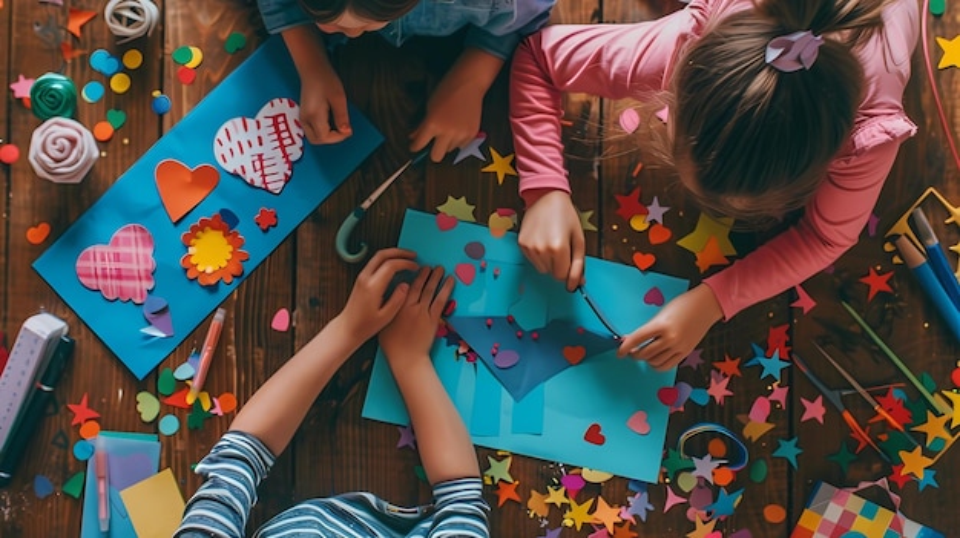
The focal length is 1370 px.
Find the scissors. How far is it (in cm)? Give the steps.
Pixel: (365, 207)
Edge pixels: (338, 255), (431, 143)
Apparent size = sqrt((431 - 338)**2 + (255 - 143)**2) = 146 px
Real size ~ 14.3 cm
Distance = focal length * real size / apparent size = 1370 * 14.3 / 146 = 134.2 cm
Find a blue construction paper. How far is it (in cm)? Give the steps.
Pixel: (227, 195)
Edge pixels: (86, 321), (353, 109)
Apparent size = sqrt((353 - 86)**2 + (321 - 109)**2) = 341 px
Real size ~ 33.4 cm
Distance = focal length * real size / apparent size = 1370 * 33.4 / 341 = 134.2 cm
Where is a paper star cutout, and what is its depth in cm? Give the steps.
Pixel: (709, 232)
Edge pixels: (677, 242), (729, 233)
Apparent size = sqrt((729 - 677)**2 + (242 - 233)**2) = 53 px
Real size ~ 5.2 cm
Distance = focal length * real size / apparent size = 1370 * 5.2 / 53 = 134.4 cm
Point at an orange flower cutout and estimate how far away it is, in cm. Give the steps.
Pixel: (213, 252)
Edge pixels: (203, 218), (224, 282)
Apparent size = sqrt((224 - 203)**2 + (282 - 218)**2) = 67 px
Real size ~ 6.6 cm
Distance = focal length * real size / apparent size = 1370 * 6.6 / 67 = 135.0 cm
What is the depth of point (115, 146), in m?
1.355
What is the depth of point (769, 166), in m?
1.123
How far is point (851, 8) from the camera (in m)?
1.078
